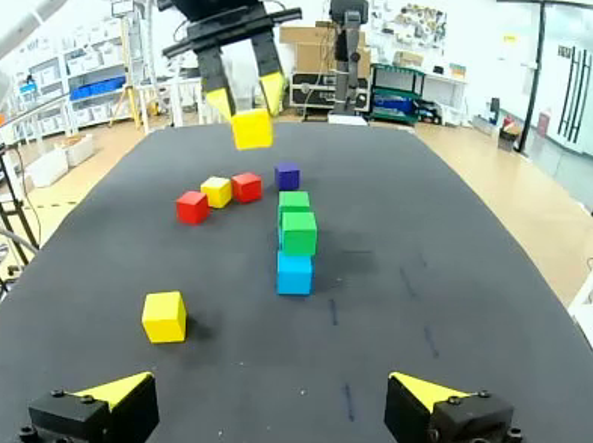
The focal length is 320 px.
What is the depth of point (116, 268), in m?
0.323
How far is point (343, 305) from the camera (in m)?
0.289
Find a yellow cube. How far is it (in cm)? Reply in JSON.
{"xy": [163, 311], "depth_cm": 24.0}
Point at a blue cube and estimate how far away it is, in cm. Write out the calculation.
Position in the image: (294, 270)
Endpoints: (295, 256), (295, 294)
Size in the image = 294 - 256 = 38 px
True size ≈ 3.5 cm
Distance = focal length · true size / size in the image = 320 · 3.5 / 38 = 29.5 cm
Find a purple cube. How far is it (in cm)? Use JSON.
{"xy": [288, 172], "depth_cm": 44.3}
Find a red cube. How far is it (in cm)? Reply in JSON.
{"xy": [193, 202], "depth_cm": 37.3}
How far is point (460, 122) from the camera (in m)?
3.945
